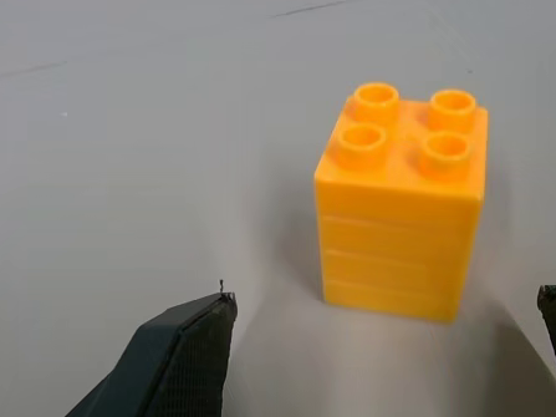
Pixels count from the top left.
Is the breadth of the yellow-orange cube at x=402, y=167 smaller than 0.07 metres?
Yep.
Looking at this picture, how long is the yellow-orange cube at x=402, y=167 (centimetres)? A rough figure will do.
5 centimetres.
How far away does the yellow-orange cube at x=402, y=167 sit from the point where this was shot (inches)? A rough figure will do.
4 inches.
